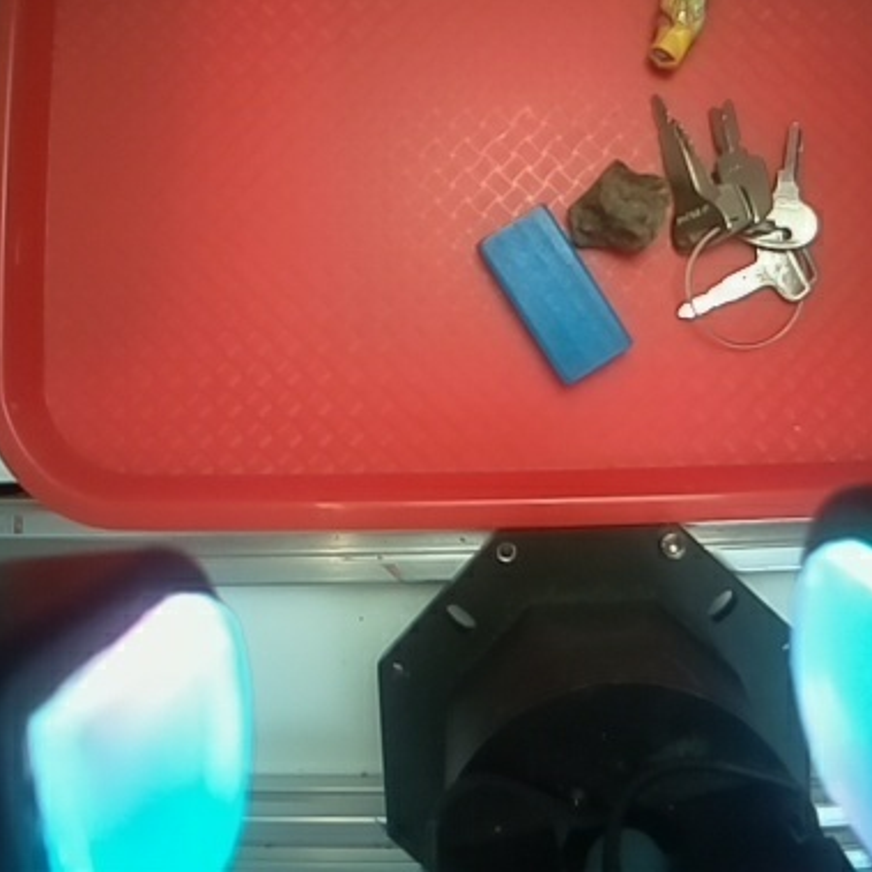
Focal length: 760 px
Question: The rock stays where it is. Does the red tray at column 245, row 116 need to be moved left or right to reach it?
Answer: Right

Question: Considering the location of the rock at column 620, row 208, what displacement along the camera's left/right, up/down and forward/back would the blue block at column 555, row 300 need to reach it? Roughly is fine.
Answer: Right: 2 cm, up: 3 cm, back: 2 cm

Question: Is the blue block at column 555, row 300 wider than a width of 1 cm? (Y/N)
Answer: Y

